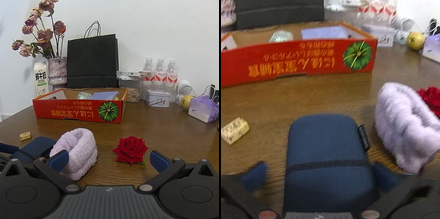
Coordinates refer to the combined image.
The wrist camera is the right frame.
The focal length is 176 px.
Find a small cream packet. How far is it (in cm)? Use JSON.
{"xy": [234, 130], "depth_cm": 18.3}
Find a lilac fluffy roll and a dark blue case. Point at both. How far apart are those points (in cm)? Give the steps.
Lilac fluffy roll: pixel (407, 126), depth ≈ 13.5 cm
Dark blue case: pixel (327, 159), depth ≈ 13.3 cm
Offset in the image plane ≈ 7.3 cm
Depth offset = 13.5 − 13.3 = 0.2 cm
Total distance = √(offset in the image plane² + depth offset²) = √(7.3² + 0.2²) = 7.3 cm
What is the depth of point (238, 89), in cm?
28.2
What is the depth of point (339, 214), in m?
0.061
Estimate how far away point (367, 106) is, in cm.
24.2
